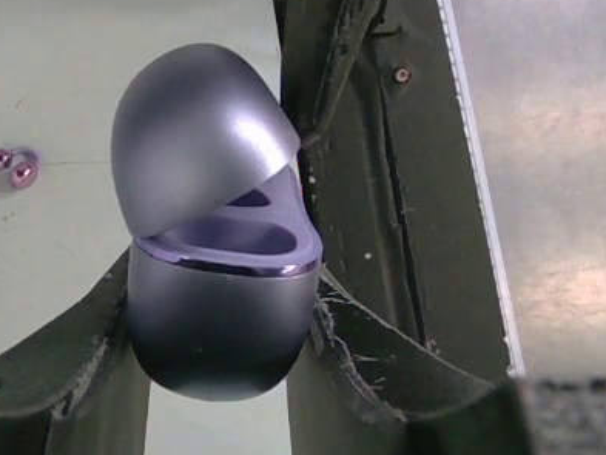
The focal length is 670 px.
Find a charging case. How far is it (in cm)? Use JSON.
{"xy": [224, 270], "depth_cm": 8.5}
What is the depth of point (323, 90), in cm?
11.0
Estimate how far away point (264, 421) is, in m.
0.041
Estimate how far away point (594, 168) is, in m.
0.482
